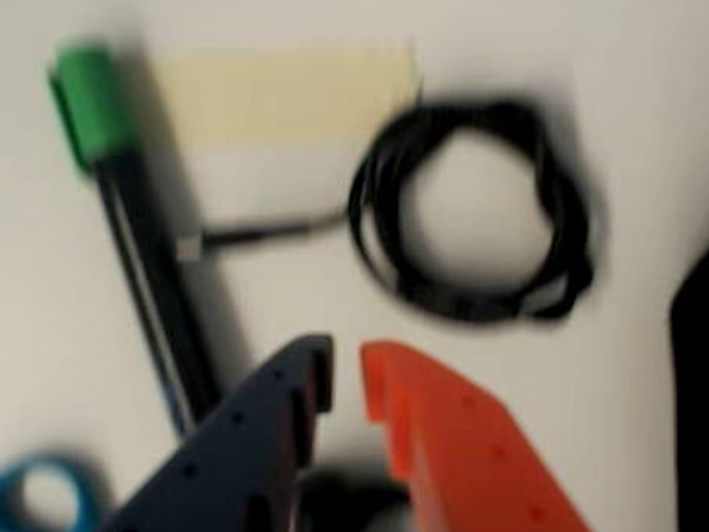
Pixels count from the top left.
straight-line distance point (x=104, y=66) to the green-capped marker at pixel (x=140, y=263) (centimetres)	5.1
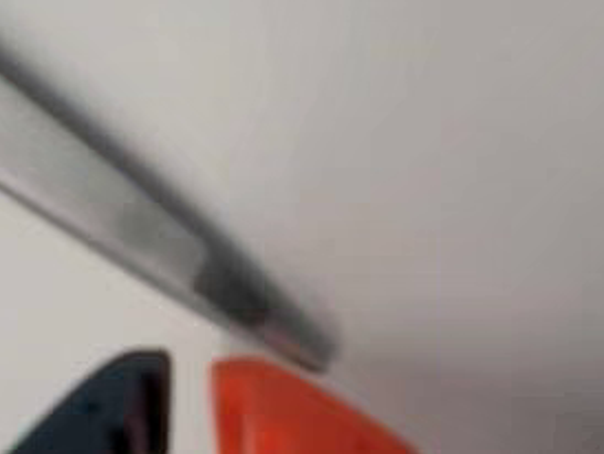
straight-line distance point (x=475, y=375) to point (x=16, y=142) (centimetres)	5.3
